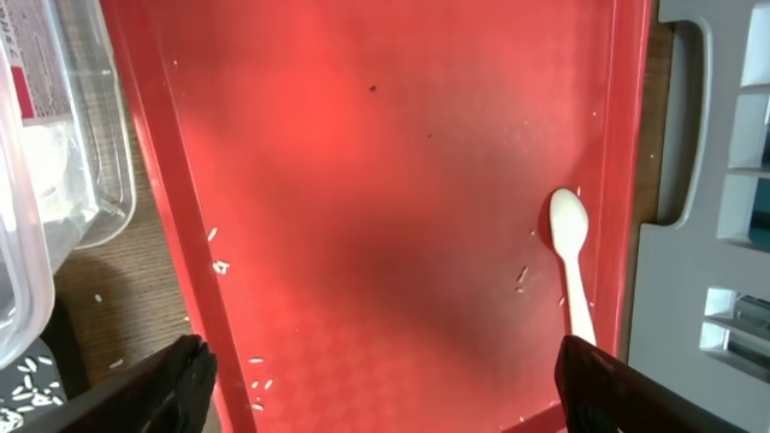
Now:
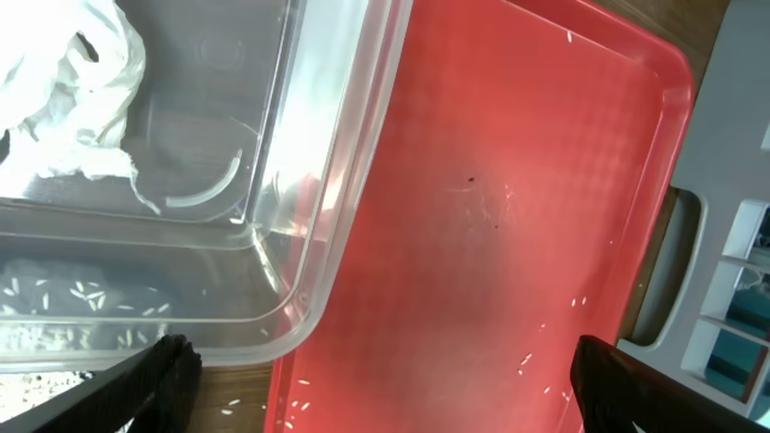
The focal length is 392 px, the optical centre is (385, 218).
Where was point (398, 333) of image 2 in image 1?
[350, 286]
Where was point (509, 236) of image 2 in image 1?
[452, 142]
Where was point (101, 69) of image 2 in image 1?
out of view
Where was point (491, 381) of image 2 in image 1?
[487, 309]
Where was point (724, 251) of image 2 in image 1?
[744, 81]
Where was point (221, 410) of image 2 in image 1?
hidden
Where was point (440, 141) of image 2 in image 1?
[315, 52]
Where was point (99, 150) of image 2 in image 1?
out of view
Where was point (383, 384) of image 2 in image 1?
[353, 342]
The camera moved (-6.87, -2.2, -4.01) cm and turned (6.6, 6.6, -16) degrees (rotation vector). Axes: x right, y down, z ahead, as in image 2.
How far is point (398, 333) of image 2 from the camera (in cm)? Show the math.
Match in image 1: (350, 286)
Lens distortion: small
Without the rotation = (350, 286) rotated by (-6.6, -6.6, 16) degrees = (278, 316)
Disparity in x = 278 - 398 = -120 px
Pixels from centre = 278 - 385 = -107 px
Depth = (focal length × move right - pixels from centre × move ahead) / disparity = (392 × (-6.87) - (-107) × (-4.01)) / (-120) = (-2693.04 - 429.07) / (-120) = -3122.11 / (-120) = 26.0 cm
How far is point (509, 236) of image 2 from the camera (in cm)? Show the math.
Match in image 1: (452, 142)
Lens distortion: small
Without the rotation = (452, 142) rotated by (-6.6, -6.6, 16) degrees = (418, 203)
Disparity in x = 418 - 509 = -91 px
Pixels from centre = 418 - 385 = 33 px
Depth = (focal length × move right - pixels from centre × move ahead) / disparity = (392 × (-6.87) - 33 × (-4.01)) / (-91) = (-2693.04 - (-132.33)) / (-91) = -2560.71 / (-91) = 28.1 cm
